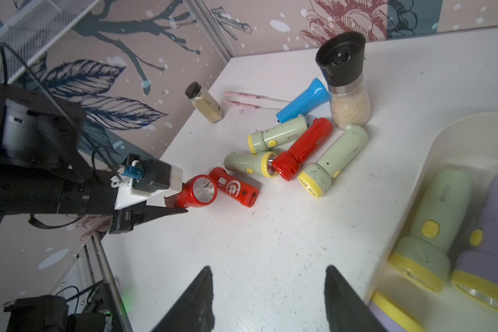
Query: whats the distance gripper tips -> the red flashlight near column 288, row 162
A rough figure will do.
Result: approx. 9 inches
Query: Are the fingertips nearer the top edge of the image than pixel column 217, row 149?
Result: no
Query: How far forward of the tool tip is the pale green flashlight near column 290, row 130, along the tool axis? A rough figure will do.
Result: approx. 11 inches
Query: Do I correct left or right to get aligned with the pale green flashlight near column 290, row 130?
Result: right
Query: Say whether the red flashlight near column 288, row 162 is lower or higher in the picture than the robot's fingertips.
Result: higher
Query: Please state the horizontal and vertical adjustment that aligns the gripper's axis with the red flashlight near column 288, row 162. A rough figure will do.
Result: right 1 inch; down 2 inches
